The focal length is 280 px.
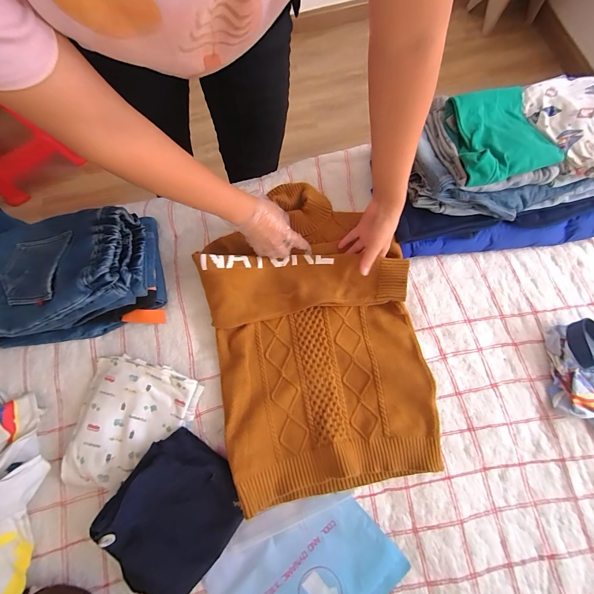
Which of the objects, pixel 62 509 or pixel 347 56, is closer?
pixel 62 509

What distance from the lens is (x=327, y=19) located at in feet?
3.984

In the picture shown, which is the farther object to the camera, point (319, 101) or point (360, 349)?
point (319, 101)

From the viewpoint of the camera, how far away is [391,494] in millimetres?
462

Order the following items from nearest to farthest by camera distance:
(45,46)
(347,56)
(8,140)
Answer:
(45,46)
(347,56)
(8,140)

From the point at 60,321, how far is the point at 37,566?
14.88 inches

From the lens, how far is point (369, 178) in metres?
0.602

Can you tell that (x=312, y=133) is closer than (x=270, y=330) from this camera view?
No

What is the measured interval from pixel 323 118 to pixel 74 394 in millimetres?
1441

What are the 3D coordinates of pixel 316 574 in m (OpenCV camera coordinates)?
(0.031, 0.427, 0.435)

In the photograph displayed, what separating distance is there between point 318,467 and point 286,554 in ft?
0.449

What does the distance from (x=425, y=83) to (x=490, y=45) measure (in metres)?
1.650

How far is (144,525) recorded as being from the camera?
41.5cm

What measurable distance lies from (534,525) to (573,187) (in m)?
0.556

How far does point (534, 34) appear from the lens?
4.287 ft

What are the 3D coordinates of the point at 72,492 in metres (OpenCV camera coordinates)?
(-0.377, 0.328, 0.475)

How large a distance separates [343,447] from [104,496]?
0.405 metres

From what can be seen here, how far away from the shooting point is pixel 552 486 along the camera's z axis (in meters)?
0.462

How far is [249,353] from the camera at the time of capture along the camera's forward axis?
1.696 feet

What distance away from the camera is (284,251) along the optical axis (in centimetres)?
52.2

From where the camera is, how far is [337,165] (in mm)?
611

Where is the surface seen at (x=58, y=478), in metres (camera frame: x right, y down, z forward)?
(-0.403, 0.306, 0.476)

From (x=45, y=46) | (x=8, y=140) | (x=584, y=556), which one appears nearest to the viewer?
(x=45, y=46)
